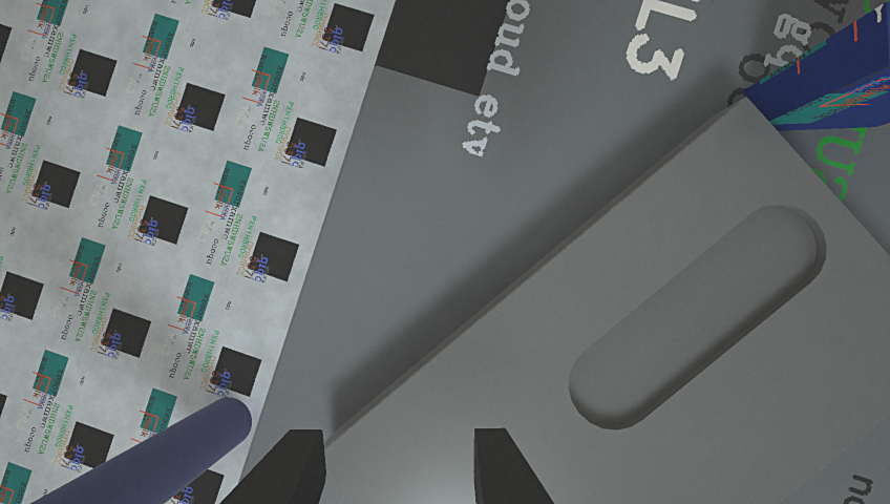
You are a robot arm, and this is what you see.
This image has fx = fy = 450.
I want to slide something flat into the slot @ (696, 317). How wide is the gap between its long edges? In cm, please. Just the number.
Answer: 3.4
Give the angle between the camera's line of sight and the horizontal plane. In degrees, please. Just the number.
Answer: 87
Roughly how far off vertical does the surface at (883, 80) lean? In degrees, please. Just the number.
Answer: 0
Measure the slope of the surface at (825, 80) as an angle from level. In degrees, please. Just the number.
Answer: 90
